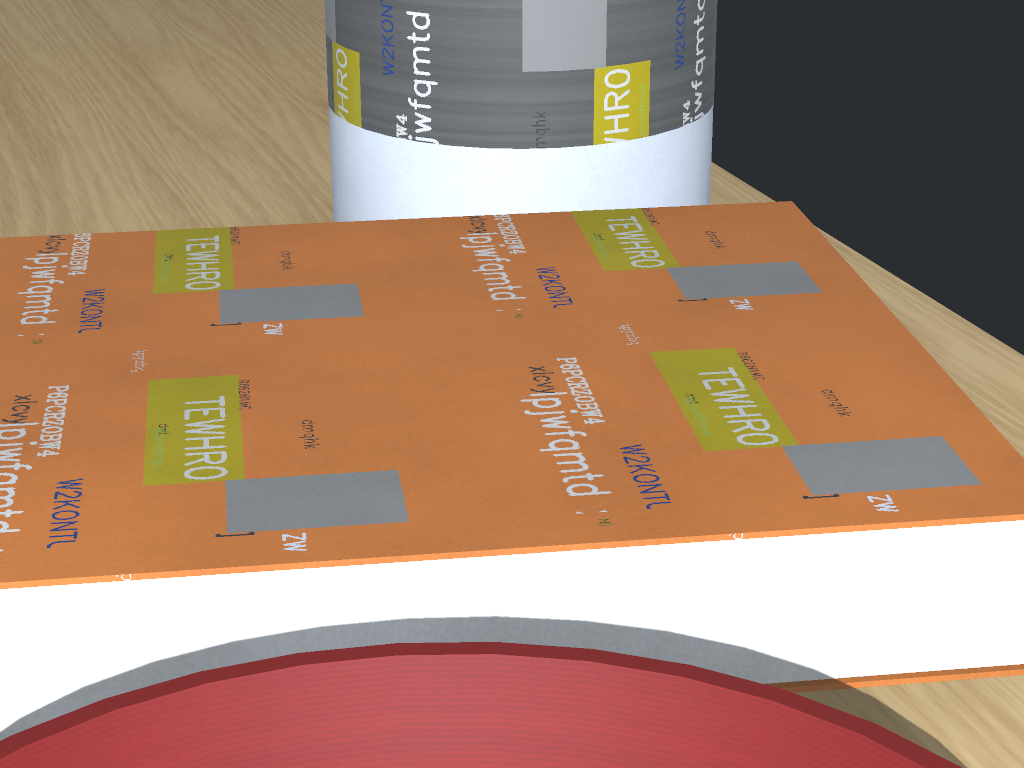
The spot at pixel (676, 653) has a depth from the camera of 30.4 cm.
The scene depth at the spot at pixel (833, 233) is 112.9 cm.
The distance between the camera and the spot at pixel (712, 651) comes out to 30.5 cm.
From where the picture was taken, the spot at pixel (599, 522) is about 30.0 cm away.
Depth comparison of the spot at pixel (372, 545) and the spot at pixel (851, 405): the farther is the spot at pixel (851, 405).
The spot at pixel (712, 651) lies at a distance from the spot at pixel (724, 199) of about 24.8 cm.
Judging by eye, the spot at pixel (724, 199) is 53.6 cm from the camera.
